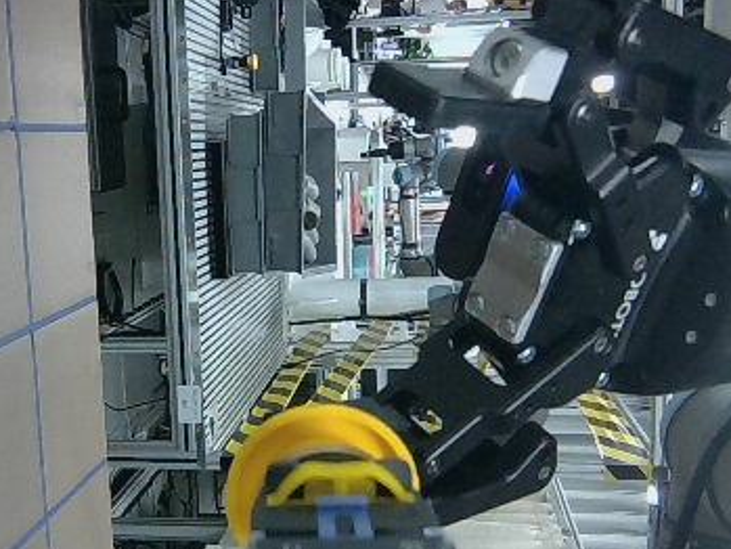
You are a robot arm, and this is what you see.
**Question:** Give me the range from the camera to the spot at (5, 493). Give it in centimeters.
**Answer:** It's about 105.4 cm away.

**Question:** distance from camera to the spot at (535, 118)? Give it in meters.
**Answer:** Approximately 0.232 m.

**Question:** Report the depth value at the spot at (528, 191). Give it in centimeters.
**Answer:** 24.9 cm, roughly.

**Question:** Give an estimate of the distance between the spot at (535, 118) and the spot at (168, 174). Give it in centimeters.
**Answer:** Somewhere around 186.7 cm.

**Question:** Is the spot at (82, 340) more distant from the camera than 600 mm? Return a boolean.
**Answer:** true

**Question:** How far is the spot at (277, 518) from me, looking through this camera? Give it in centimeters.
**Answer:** About 14.6 cm.

